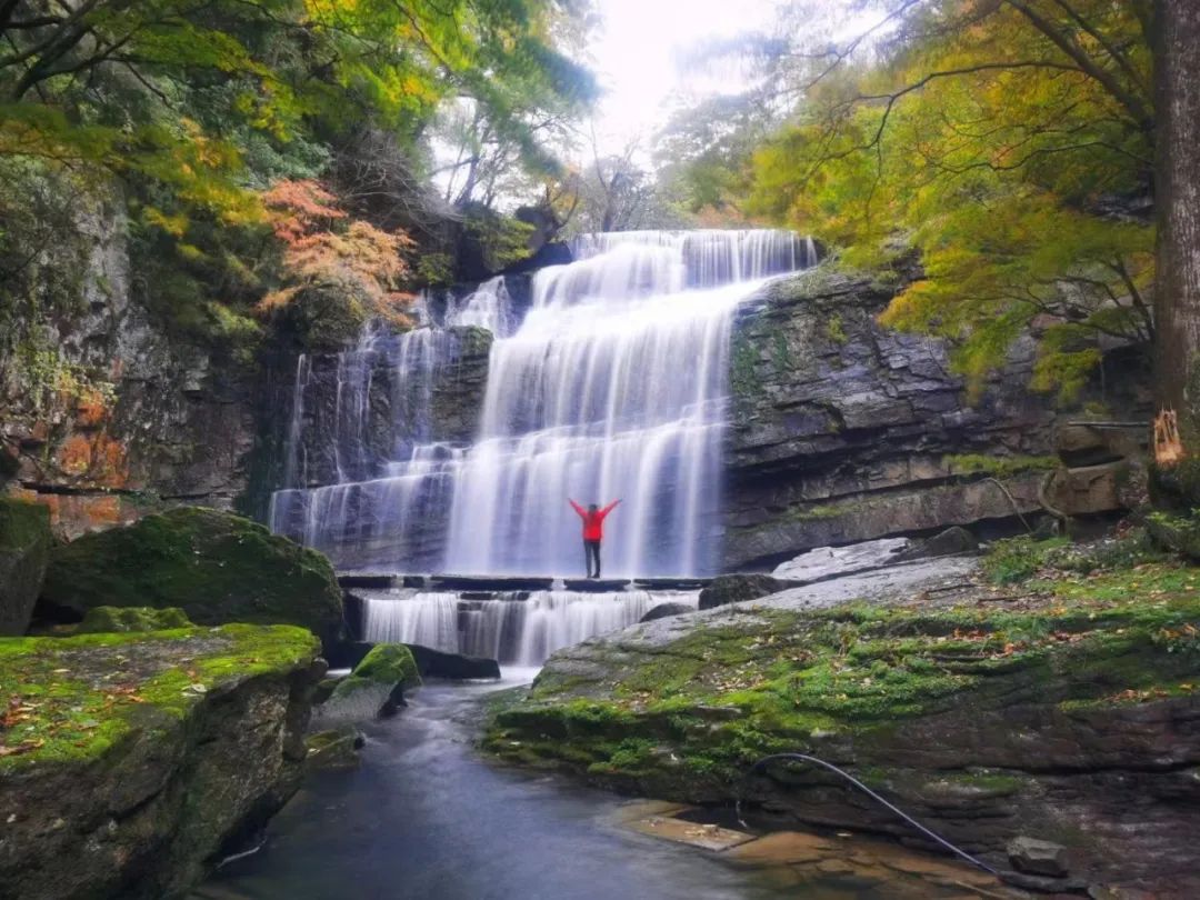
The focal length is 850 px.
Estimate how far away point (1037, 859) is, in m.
4.066
